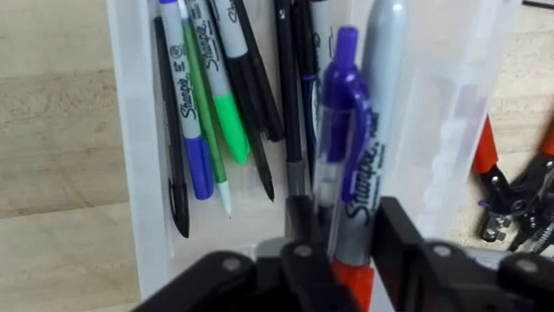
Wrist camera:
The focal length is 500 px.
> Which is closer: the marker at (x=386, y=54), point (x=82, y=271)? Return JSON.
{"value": "marker at (x=386, y=54)"}
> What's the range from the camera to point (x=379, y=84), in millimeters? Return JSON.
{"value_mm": 142}
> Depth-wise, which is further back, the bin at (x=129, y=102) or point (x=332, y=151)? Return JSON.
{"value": "bin at (x=129, y=102)"}
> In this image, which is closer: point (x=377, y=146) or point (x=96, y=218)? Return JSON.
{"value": "point (x=377, y=146)"}
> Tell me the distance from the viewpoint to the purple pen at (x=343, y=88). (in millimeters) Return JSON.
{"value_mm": 141}
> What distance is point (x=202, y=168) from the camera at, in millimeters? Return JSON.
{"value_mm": 315}
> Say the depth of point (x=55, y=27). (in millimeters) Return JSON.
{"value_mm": 272}
